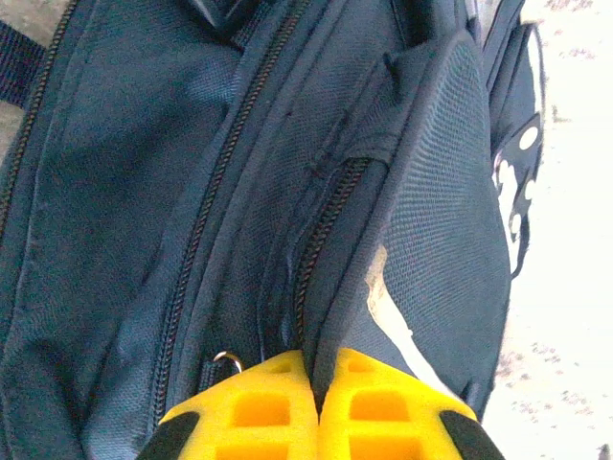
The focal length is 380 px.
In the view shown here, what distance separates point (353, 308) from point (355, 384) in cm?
1.4

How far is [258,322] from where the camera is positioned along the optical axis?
10.1 centimetres

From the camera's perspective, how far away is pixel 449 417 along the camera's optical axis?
60 millimetres

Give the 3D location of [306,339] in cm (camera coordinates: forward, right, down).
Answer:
(7.8, -0.1, 2.3)

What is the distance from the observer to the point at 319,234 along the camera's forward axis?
0.281 ft

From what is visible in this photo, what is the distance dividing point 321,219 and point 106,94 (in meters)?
0.08

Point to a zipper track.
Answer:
(326, 225)

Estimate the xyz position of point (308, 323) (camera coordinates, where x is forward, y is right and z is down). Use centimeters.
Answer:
(7.9, 0.0, 1.9)

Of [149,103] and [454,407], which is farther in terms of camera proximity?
[149,103]

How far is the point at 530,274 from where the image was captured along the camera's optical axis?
0.69m

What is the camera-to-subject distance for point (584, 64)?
0.53 meters

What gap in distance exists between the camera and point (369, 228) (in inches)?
3.13

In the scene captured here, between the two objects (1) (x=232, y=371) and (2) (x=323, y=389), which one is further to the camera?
(1) (x=232, y=371)

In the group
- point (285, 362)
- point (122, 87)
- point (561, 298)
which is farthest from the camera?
point (561, 298)

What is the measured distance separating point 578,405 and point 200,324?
0.73 metres

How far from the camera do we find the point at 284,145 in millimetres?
104

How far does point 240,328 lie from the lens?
0.10 meters
